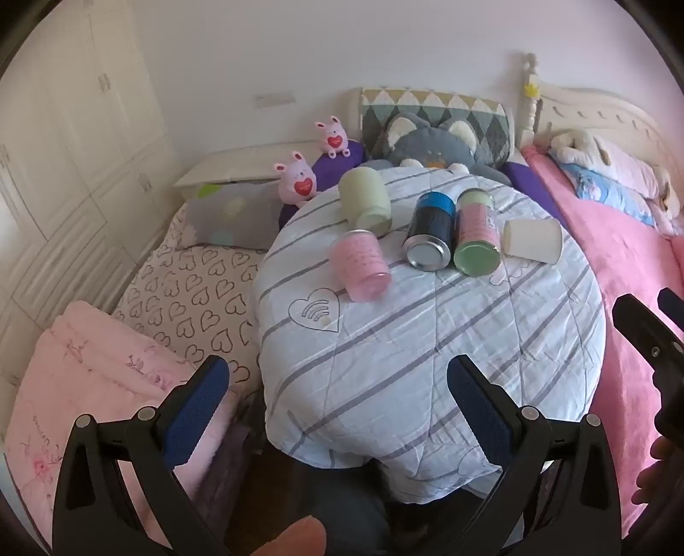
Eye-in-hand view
depth reading for the pink can at <361, 265> (centimetres) = 29.5
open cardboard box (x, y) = No open cardboard box in this image.
blue-and-black can pixel = <429, 237>
the spot at <216, 150> vs the spot at <427, 389> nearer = spot at <427, 389>
direct distance the spot at <148, 277>–the quilt-draped table at <428, 342> (centimetres) = 130.8
